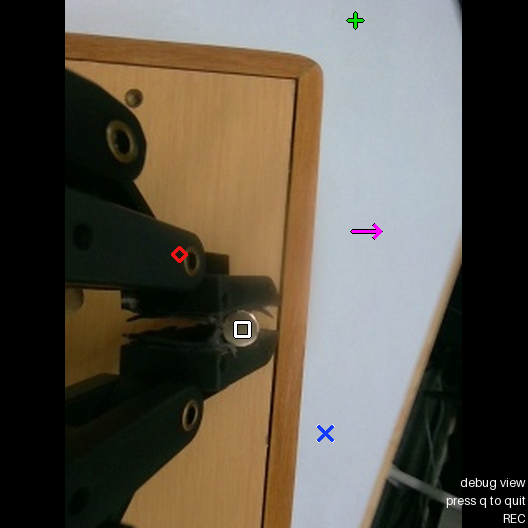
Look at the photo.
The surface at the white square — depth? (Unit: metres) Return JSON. {"value_m": 0.09}
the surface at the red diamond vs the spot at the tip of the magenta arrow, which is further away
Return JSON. {"value": "spot at the tip of the magenta arrow"}
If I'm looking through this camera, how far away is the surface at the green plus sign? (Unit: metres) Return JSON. {"value_m": 0.30}
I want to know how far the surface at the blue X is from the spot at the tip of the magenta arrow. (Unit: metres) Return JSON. {"value_m": 0.18}
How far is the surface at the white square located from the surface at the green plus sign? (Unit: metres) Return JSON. {"value_m": 0.31}
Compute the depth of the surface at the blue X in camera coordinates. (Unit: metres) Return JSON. {"value_m": 0.28}
